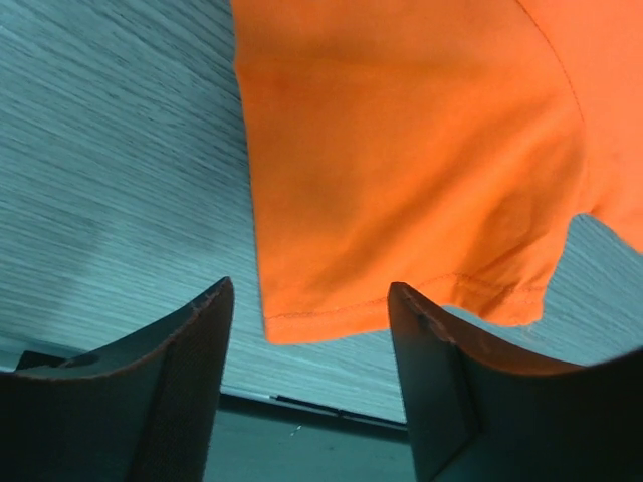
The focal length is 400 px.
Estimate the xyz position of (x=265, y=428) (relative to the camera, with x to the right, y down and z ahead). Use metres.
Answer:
(-0.034, 0.113, 0.239)

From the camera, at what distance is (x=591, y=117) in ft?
0.575

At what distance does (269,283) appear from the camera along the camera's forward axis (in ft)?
0.587

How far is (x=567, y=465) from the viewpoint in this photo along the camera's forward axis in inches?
2.04

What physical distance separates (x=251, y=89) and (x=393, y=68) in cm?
5.0

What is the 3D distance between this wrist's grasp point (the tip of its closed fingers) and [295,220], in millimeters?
32

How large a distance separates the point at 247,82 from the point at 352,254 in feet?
0.281

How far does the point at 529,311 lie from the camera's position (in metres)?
0.208

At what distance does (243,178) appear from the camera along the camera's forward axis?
5.91 inches

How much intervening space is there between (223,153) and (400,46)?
0.237 ft

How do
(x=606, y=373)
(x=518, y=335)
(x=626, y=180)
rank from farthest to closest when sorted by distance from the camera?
(x=518, y=335)
(x=626, y=180)
(x=606, y=373)

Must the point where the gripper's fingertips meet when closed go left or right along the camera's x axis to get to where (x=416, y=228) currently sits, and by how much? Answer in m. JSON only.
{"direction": "right", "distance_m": 0.046}

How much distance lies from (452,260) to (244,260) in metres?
0.105

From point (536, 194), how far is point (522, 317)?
2.62 inches

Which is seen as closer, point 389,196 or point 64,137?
point 64,137

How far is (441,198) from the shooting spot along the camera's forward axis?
174 mm

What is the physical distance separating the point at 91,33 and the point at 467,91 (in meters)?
0.129

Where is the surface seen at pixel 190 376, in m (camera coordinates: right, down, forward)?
(-0.033, 0.034, 0.099)

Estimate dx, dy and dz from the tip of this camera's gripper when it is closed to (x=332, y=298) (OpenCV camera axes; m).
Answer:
(0.008, 0.009, 0.044)

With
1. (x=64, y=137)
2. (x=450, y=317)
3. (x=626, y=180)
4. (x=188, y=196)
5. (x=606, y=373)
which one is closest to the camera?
(x=606, y=373)

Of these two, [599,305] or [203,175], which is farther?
[599,305]

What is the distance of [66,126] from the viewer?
0.125 meters

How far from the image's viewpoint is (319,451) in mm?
269

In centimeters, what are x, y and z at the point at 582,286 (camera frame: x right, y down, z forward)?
(16.2, 2.7, 24.4)

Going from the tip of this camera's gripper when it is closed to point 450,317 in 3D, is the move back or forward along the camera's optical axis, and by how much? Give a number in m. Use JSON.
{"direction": "back", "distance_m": 0.044}

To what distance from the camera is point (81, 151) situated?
13.1cm

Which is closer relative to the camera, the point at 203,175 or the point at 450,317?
the point at 450,317
